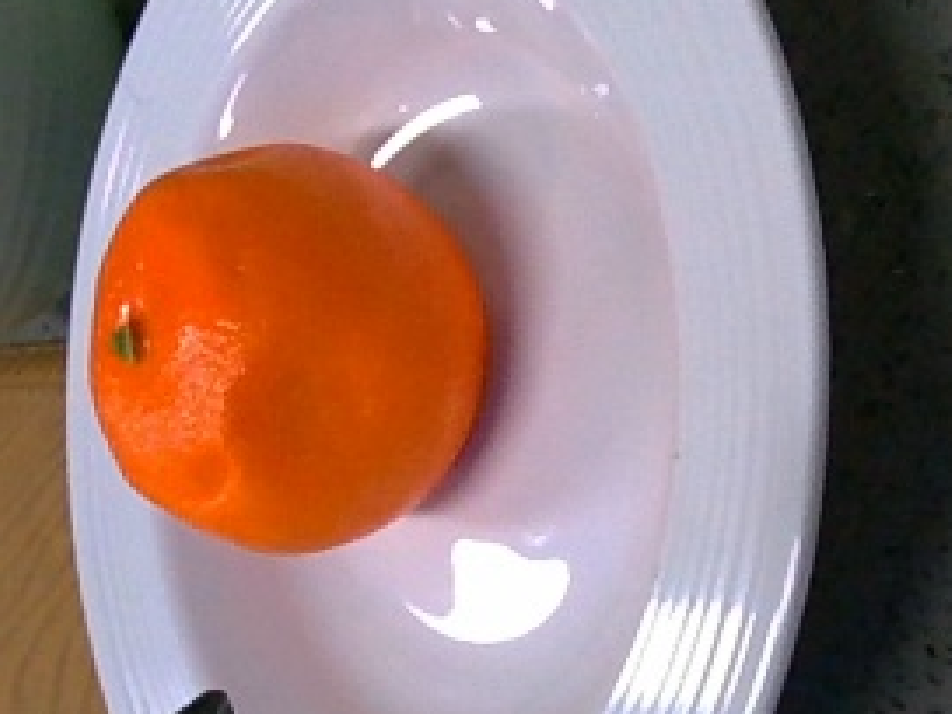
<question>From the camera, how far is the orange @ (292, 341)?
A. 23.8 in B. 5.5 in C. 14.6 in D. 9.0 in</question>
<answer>D</answer>
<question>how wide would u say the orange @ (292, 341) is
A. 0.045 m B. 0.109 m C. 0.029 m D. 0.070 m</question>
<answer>D</answer>
